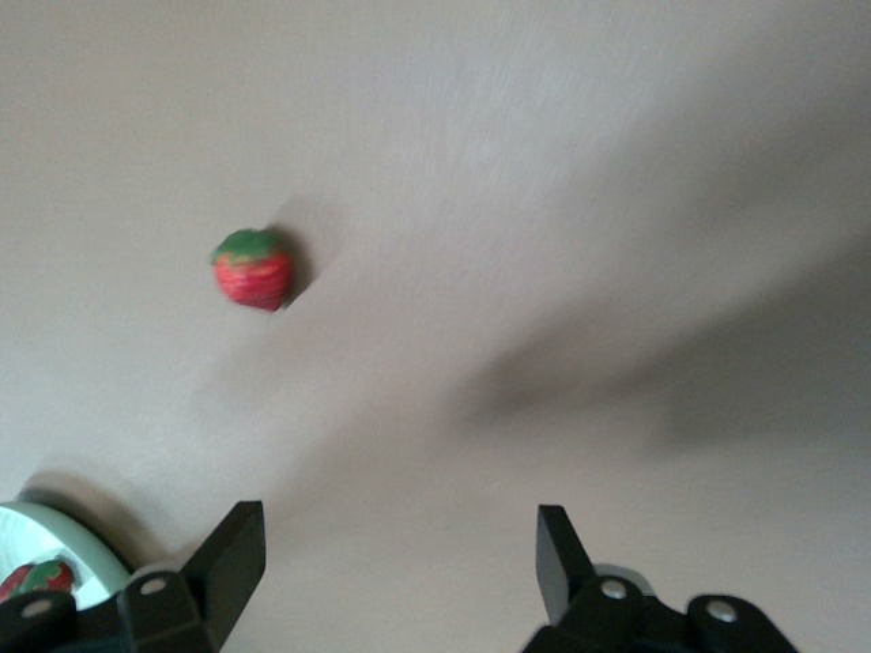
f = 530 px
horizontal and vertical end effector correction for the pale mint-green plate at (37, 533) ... 30.7 cm to the left, 13.3 cm down
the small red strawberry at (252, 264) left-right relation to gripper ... left
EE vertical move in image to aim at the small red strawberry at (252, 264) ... up
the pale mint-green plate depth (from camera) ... 41.6 cm
